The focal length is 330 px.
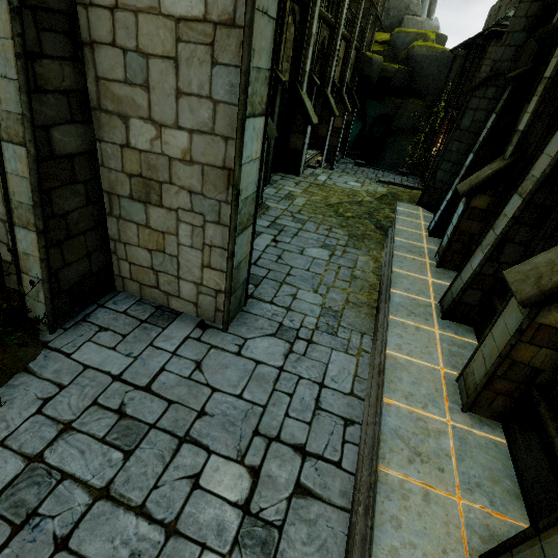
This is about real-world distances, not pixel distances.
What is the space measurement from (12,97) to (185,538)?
5576 mm

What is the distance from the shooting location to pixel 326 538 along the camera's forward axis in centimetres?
358

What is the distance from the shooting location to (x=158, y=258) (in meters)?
6.00

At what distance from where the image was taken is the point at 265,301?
23.5ft

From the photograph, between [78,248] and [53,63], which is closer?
[53,63]

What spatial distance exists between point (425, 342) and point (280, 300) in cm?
298

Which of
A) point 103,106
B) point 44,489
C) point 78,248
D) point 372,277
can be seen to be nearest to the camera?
point 44,489

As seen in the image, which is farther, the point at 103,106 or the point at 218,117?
the point at 103,106

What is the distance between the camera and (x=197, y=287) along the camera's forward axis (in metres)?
6.03

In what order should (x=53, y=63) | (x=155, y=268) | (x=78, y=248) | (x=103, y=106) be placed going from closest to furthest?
(x=53, y=63) < (x=103, y=106) < (x=78, y=248) < (x=155, y=268)

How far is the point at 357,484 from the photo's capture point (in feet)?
13.5

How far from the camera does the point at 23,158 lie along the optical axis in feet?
14.4

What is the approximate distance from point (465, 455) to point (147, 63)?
6.70m

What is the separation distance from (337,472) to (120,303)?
4.82 m

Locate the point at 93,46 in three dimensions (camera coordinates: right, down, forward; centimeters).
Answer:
(-258, -322, 459)

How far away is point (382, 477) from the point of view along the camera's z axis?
3969mm

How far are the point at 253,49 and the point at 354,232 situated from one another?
791 cm

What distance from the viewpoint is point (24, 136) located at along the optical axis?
4.28 meters

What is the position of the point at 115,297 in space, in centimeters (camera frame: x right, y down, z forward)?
(-326, 38, 651)

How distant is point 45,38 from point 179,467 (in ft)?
18.3

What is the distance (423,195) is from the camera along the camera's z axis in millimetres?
13759

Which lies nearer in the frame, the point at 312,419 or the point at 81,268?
the point at 312,419

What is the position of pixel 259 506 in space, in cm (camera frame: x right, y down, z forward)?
(-23, 261, 374)
